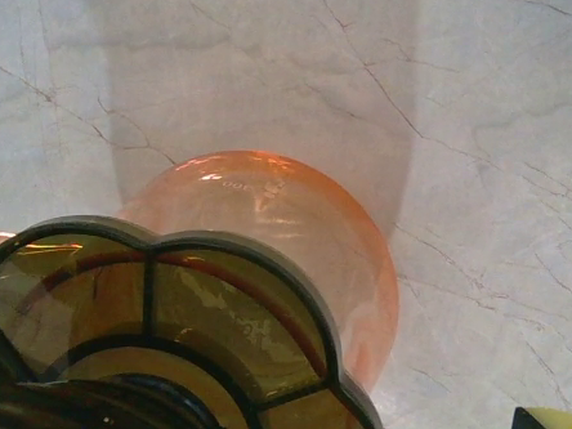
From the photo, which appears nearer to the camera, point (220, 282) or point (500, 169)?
point (220, 282)

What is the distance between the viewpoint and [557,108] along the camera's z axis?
16.3 centimetres

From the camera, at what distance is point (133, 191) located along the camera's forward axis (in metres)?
0.19

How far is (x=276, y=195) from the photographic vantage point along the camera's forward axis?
0.18m

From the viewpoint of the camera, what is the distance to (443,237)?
176mm

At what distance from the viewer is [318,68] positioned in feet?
0.57

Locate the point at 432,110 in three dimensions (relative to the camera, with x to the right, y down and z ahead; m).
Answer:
(0.049, -0.035, 0.170)

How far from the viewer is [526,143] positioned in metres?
0.17

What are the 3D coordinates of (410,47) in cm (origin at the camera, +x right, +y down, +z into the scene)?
(4.1, -5.5, 16.8)

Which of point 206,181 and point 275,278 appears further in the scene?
point 206,181

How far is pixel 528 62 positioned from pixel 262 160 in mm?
95

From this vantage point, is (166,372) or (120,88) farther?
(120,88)

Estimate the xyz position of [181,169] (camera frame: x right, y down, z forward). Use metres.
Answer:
(-0.038, -0.016, 0.188)

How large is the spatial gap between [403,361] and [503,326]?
39 millimetres

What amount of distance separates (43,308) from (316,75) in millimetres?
115

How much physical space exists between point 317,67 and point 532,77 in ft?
0.23

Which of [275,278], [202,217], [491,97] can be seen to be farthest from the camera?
[202,217]

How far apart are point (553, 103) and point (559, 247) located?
0.05 m

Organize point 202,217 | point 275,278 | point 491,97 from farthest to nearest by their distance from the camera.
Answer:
point 202,217 > point 491,97 > point 275,278

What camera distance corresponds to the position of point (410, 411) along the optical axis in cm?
18.9

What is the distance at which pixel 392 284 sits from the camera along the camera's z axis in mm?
182

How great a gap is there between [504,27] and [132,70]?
5.01 inches

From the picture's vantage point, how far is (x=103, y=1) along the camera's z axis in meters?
0.18
